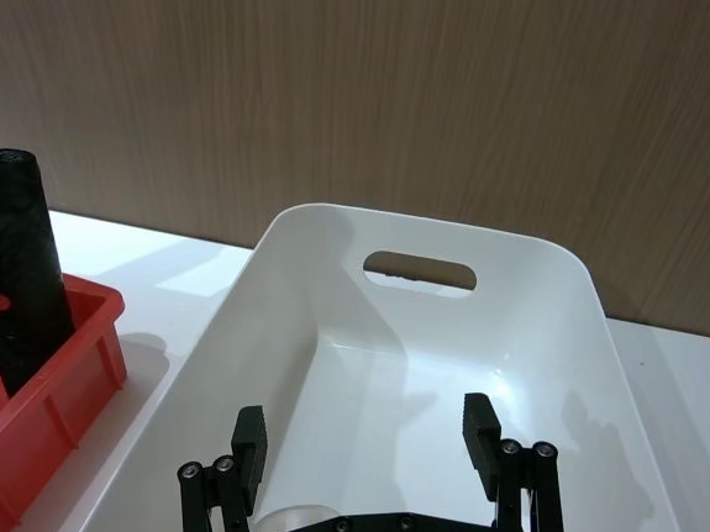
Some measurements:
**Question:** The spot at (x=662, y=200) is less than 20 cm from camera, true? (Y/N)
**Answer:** N

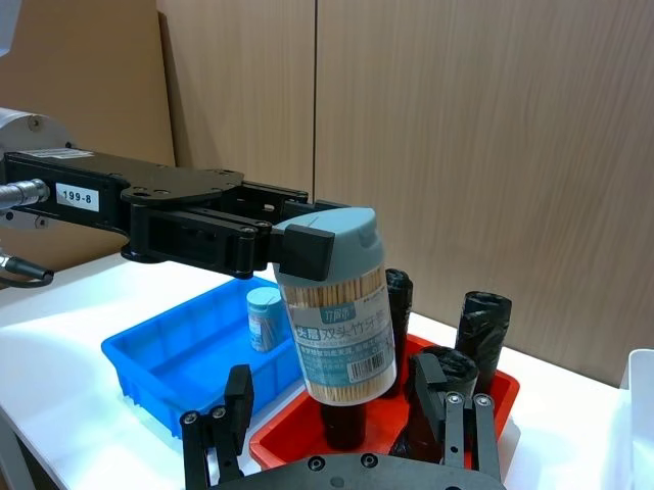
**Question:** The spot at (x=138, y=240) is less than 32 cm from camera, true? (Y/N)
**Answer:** Y

